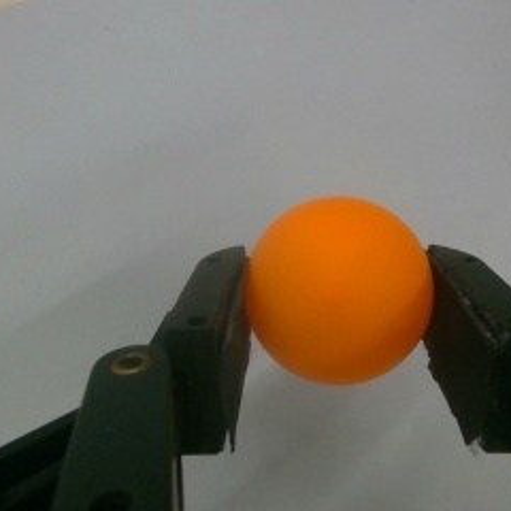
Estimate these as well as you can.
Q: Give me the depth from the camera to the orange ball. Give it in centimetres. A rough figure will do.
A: 7 centimetres
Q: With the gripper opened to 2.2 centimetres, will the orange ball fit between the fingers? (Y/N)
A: N
